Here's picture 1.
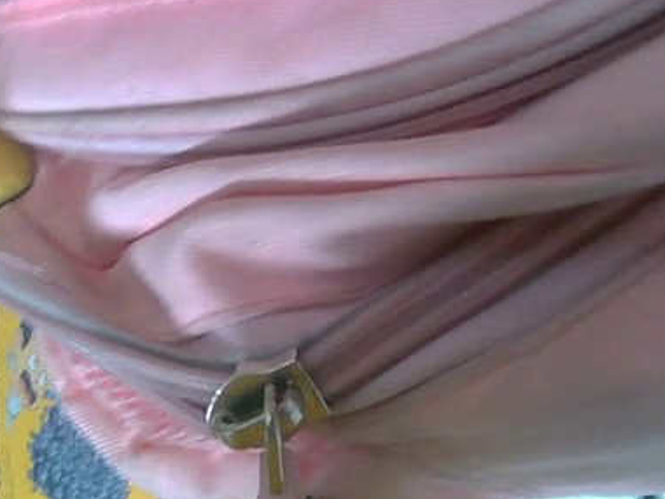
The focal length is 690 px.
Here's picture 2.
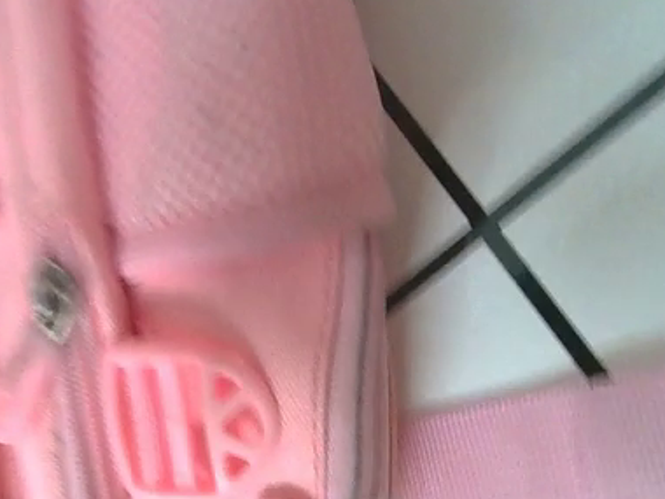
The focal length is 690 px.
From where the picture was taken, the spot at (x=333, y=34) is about 4.7 inches away.
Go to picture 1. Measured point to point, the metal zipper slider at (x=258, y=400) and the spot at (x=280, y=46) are 2.2 inches apart.
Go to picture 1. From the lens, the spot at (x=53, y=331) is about 5.5 inches away.
